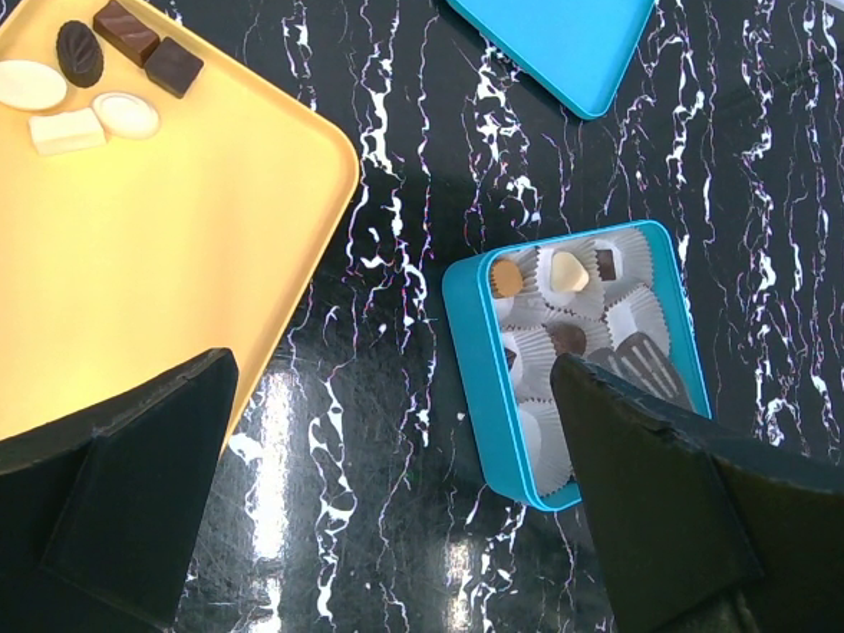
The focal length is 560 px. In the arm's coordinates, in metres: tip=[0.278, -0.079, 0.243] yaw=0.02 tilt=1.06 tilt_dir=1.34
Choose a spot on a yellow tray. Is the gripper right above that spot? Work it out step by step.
Yellow tray: pixel (98, 266)
Spot straight below the gripper: (249, 368)
Error right in the picture ≈ -0.091 m
Error up in the picture ≈ 0.058 m
Picture right, in the arm's axes = (cos(yaw), sin(yaw)) = (cos(0.02), sin(0.02)) = (1.000, 0.020)
Picture up, in the arm's axes = (-sin(yaw), cos(yaw)) = (-0.020, 1.000)
Move = error right × picture right + error up × picture up = -0.091 × (1.000, 0.020) + 0.058 × (-0.020, 1.000) = (-0.092, 0.056) m
Goal = tip + move = (0.278, -0.079) + (-0.092, 0.056) = (0.186, -0.023) m
Length of the move = √((-0.092)² + 0.056²) = 0.108 m
Lined up (within 0.02 m)? 0.108 ≥ 0.02, so no
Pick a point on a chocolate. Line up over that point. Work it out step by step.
Chocolate: pixel (171, 66)
Spot straight below the gripper: (249, 368)
Error right in the picture ≈ -0.059 m
Error up in the picture ≈ 0.183 m
Picture right, in the arm's axes = (cos(yaw), sin(yaw)) = (cos(0.02), sin(0.02)) = (1.000, 0.020)
Picture up, in the arm's axes = (-sin(yaw), cos(yaw)) = (-0.020, 1.000)
Move = error right × picture right + error up × picture up = -0.059 × (1.000, 0.020) + 0.183 × (-0.020, 1.000) = (-0.063, 0.182) m
Goal = tip + move = (0.278, -0.079) + (-0.063, 0.182) = (0.215, 0.103) m
Length of the move = √((-0.063)² + 0.182²) = 0.193 m
Lined up to begin with (within 0.02 m)? 0.193 ≥ 0.02, so no
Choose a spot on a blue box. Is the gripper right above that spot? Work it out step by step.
Blue box: pixel (467, 292)
Spot straight below the gripper: (249, 368)
Error right in the picture ≈ 0.141 m
Error up in the picture ≈ 0.055 m
Picture right, in the arm's axes = (cos(yaw), sin(yaw)) = (cos(0.02), sin(0.02)) = (1.000, 0.020)
Picture up, in the arm's axes = (-sin(yaw), cos(yaw)) = (-0.020, 1.000)
Move = error right × picture right + error up × picture up = 0.141 × (1.000, 0.020) + 0.055 × (-0.020, 1.000) = (0.140, 0.058) m
Goal = tip + move = (0.278, -0.079) + (0.140, 0.058) = (0.418, -0.021) m
Length of the move = √(0.140² + 0.058²) = 0.152 m
Lined up (within 0.02 m)? 0.152 ≥ 0.02, so no
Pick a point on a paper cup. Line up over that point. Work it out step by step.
Paper cup: pixel (550, 461)
Spot straight below the gripper: (249, 368)
Error right in the picture ≈ 0.227 m
Error up in the picture ≈ -0.067 m
Picture right, in the arm's axes = (cos(yaw), sin(yaw)) = (cos(0.02), sin(0.02)) = (1.000, 0.020)
Picture up, in the arm's axes = (-sin(yaw), cos(yaw)) = (-0.020, 1.000)
Move = error right × picture right + error up × picture up = 0.227 × (1.000, 0.020) + (-0.067) × (-0.020, 1.000) = (0.228, -0.062) m
Goal = tip + move = (0.278, -0.079) + (0.228, -0.062) = (0.506, -0.141) m
Length of the move = √(0.228² + (-0.062)²) = 0.236 m
Lined up to begin with (within 0.02 m)? 0.236 ≥ 0.02, so no
